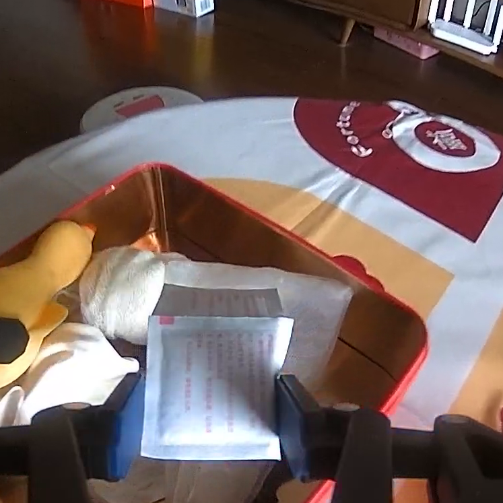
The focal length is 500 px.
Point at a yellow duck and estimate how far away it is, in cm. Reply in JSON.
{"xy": [19, 291], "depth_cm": 19.6}
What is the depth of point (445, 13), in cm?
143.5
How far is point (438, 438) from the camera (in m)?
0.08
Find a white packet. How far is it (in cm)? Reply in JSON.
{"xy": [210, 370], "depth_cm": 14.4}
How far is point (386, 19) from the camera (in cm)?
148.4
